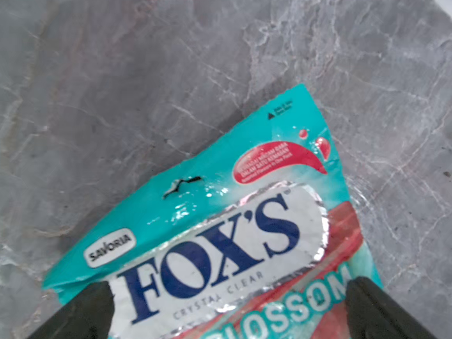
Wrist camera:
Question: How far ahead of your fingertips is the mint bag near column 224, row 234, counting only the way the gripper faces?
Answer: ~1.7 cm

